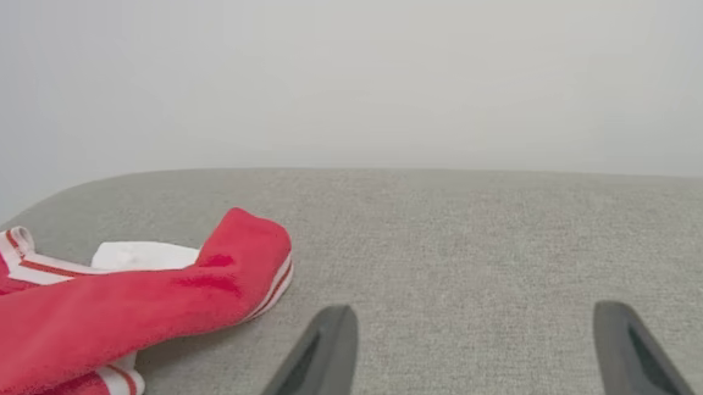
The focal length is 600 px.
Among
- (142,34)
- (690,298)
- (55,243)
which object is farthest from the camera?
(142,34)

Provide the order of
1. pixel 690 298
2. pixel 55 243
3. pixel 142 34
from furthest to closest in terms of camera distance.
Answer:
pixel 142 34 > pixel 55 243 > pixel 690 298

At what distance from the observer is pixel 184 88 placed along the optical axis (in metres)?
0.60

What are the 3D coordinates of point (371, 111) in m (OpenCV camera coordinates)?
(0.020, -0.081, 0.582)

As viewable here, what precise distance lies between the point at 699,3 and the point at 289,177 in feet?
1.25

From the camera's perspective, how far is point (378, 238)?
0.35m

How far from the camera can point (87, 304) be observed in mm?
264

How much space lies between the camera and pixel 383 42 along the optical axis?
0.55m

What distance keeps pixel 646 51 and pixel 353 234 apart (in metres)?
0.34

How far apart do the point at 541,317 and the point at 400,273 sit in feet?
0.26

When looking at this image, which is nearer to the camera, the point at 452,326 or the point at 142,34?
the point at 452,326

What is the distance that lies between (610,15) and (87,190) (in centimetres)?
44.7

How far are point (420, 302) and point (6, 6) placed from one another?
0.50m

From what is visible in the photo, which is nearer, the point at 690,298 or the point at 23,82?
the point at 690,298

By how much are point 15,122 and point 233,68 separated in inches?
9.02

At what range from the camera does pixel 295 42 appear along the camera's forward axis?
56.5 centimetres

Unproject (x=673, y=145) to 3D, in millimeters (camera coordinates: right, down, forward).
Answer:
(314, -53, 548)

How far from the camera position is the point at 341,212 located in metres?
0.39

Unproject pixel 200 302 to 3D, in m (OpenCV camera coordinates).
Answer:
(-0.062, 0.045, 0.269)

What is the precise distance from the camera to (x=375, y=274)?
1.059 feet

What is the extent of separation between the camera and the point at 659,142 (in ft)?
1.80

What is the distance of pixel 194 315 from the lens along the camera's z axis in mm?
265
